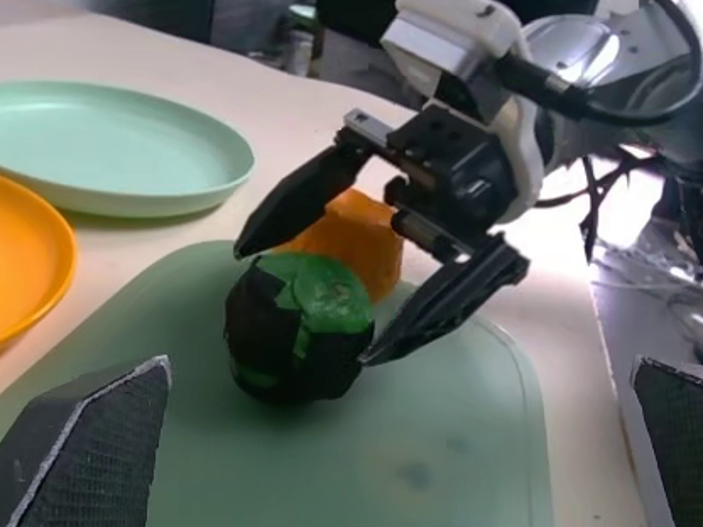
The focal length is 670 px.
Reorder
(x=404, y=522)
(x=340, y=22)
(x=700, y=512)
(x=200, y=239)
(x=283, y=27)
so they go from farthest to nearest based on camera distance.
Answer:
(x=283, y=27), (x=340, y=22), (x=200, y=239), (x=404, y=522), (x=700, y=512)

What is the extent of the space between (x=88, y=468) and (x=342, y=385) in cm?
19.5

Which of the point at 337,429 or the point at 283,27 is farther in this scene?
the point at 283,27

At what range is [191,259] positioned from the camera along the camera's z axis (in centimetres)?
36.3

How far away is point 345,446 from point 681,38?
240mm

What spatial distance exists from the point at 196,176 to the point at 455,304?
0.259 metres

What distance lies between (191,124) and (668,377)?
47.4 cm

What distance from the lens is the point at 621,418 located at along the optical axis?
1.086 ft

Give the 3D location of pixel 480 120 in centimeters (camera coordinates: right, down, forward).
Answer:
(5.1, -5.6, 27.1)

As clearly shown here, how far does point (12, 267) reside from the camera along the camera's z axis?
309 millimetres

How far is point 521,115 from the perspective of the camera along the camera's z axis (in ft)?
0.892

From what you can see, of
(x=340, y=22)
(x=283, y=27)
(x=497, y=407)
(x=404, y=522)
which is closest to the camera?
(x=404, y=522)

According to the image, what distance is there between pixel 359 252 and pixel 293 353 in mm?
92

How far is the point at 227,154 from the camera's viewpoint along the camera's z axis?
48.7cm

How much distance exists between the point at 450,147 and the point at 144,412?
21.0 centimetres

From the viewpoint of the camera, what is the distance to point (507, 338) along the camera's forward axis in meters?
0.373

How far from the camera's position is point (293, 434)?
0.848 feet

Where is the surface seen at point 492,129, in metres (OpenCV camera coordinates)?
(0.057, -0.054, 0.276)

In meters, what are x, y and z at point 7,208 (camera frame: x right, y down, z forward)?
(-0.177, -0.028, 0.341)

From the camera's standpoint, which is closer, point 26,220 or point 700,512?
point 700,512

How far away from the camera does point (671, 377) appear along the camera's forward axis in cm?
9.0

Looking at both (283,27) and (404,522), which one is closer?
(404,522)

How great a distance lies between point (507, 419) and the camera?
0.304 m
